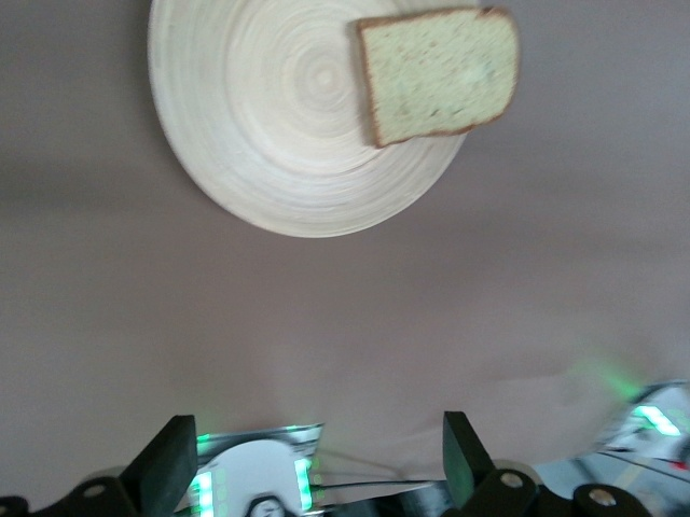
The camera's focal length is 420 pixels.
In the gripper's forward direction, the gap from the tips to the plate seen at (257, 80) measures 0.227 metres.
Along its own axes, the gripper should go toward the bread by 0.094 metres to the right and 0.223 metres up.
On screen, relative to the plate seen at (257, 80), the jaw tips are lower.
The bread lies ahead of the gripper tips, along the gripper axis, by 0.239 metres.
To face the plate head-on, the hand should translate 0.072 metres to the left and 0.207 metres up.
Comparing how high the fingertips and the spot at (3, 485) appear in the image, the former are higher.
